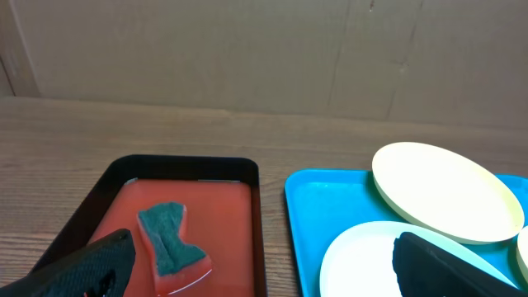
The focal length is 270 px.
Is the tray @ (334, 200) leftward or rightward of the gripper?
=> right
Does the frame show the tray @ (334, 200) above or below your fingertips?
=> above
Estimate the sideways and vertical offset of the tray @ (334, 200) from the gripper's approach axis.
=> right: 9.4cm and down: 15.0cm
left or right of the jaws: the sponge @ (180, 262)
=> left
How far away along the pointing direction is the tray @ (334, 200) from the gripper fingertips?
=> 22.5cm
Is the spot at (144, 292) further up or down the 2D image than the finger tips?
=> down
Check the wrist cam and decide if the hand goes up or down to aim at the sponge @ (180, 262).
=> down
